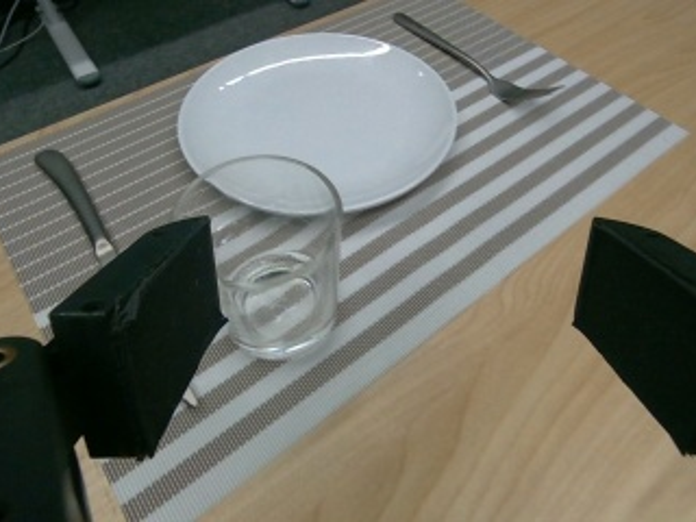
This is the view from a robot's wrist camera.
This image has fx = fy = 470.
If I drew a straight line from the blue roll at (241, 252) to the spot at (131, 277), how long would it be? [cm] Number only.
Not in the image

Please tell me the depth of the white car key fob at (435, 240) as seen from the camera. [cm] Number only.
White car key fob not found

Tell me the distance between the spot at (355, 427) and the spot at (368, 457). [cm] Number only.
1.6

I'm trying to tell which is farther from the camera, the striped placemat at (473, 205) or the spot at (138, 492).
striped placemat at (473, 205)

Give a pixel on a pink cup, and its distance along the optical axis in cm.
Not in the image

